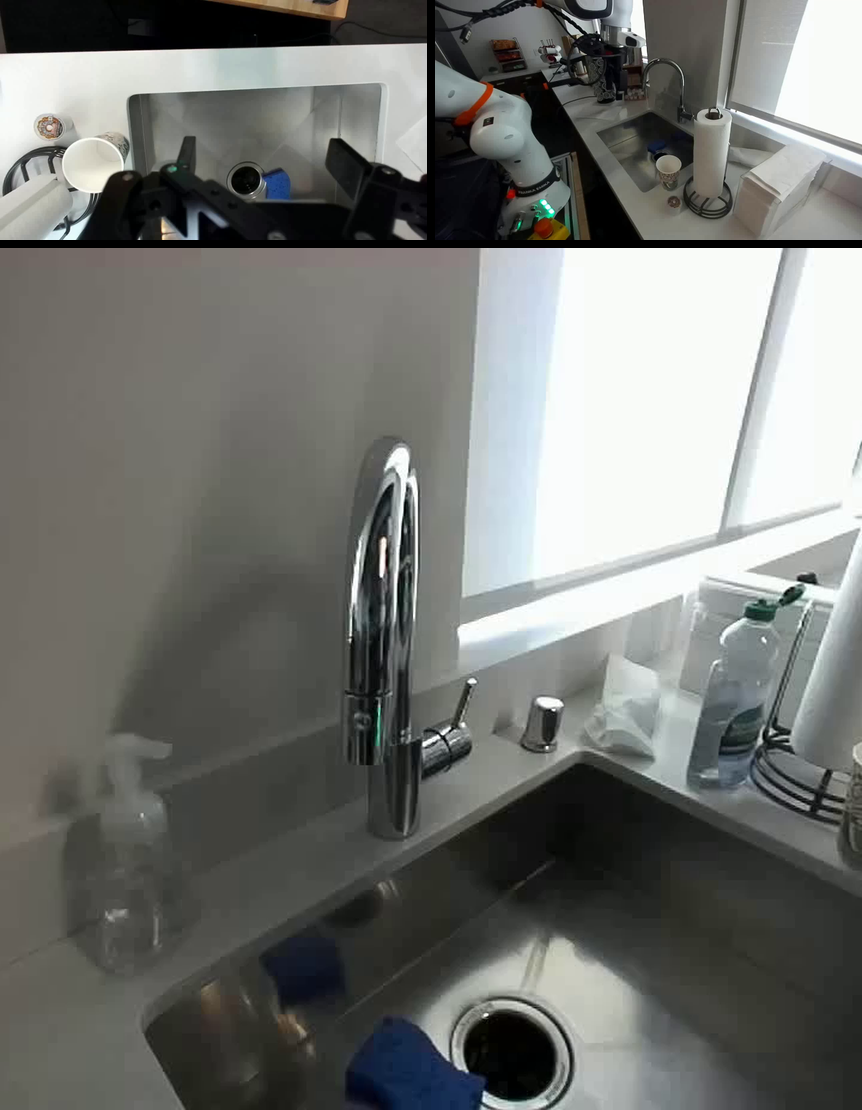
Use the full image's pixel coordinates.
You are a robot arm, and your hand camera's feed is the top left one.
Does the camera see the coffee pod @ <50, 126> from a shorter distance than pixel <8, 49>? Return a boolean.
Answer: true
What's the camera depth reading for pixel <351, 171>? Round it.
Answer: about 0.13 m
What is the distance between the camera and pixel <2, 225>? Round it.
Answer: about 0.30 m
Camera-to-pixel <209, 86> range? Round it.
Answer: about 0.48 m
